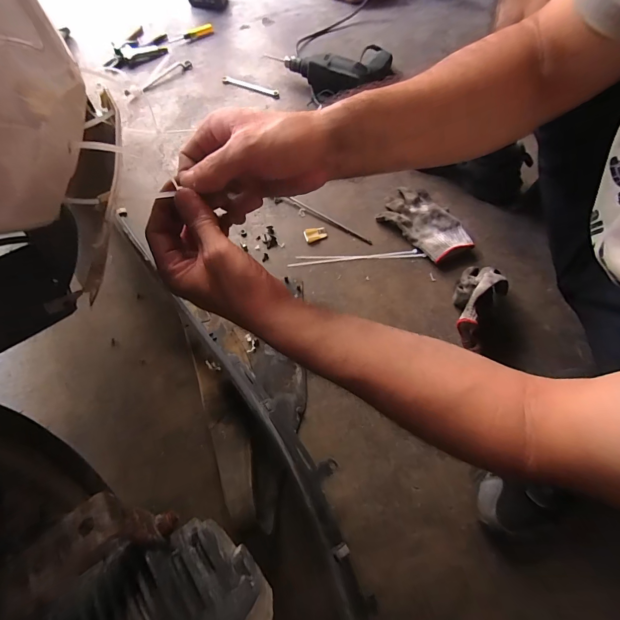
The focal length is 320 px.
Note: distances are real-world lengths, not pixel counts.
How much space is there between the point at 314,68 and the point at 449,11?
584 mm

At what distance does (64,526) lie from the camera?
126 mm

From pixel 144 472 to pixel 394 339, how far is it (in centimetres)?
41.8

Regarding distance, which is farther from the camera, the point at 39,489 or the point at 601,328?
the point at 601,328

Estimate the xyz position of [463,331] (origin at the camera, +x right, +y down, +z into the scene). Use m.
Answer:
(0.240, 0.033, 0.505)

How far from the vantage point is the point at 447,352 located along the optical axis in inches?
10.84

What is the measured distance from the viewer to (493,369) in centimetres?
27.0

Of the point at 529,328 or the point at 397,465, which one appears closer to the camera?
the point at 397,465

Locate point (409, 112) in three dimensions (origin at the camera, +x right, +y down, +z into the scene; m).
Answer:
(0.081, -0.160, 0.262)

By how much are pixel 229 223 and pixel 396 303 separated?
1.215ft

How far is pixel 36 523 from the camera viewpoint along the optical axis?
0.960 ft

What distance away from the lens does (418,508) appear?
45.9cm

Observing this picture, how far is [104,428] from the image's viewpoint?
1.650 ft

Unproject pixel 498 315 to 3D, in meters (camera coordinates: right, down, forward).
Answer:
(0.327, 0.010, 0.562)

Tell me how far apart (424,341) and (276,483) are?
0.312m

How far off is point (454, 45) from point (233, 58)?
663 millimetres

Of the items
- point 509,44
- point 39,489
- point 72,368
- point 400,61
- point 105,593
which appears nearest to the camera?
point 105,593

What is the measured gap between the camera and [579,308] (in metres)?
0.416

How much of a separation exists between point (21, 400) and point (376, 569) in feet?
1.955

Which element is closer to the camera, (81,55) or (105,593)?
(105,593)

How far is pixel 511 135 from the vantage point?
315 mm

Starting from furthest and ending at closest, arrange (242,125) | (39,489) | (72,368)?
(72,368) > (39,489) > (242,125)

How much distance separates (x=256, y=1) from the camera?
0.988 m
